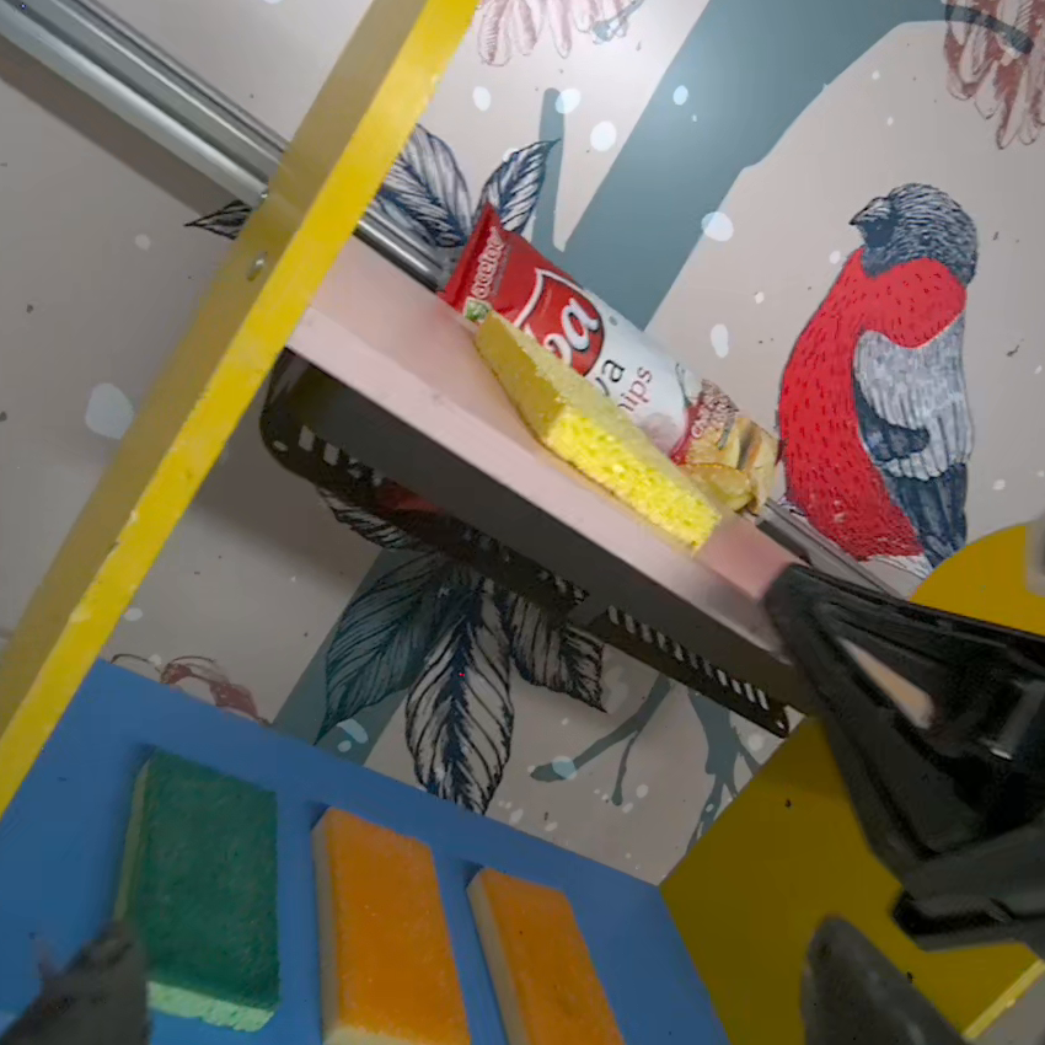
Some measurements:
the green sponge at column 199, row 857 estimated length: 11.2 centimeters
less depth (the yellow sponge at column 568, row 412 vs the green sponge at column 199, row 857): The yellow sponge
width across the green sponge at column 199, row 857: 7.1 centimeters
